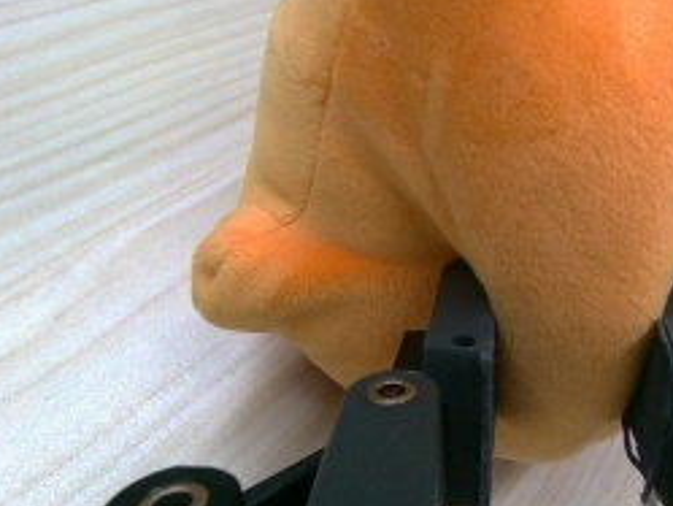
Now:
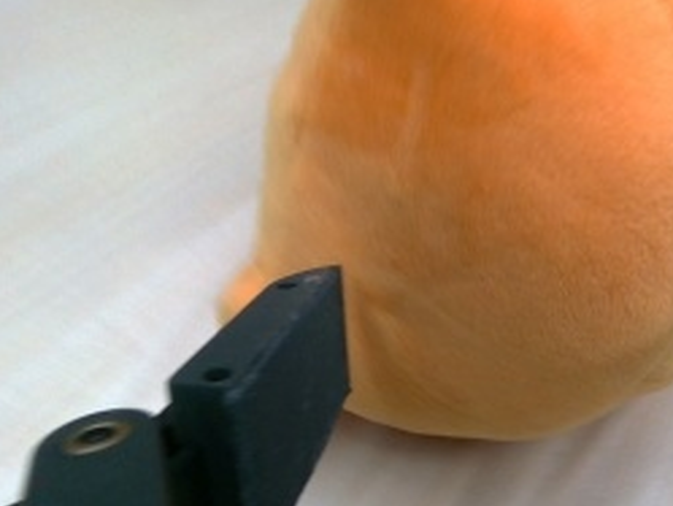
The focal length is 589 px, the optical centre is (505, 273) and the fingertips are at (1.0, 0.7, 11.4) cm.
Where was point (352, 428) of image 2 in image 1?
[307, 379]
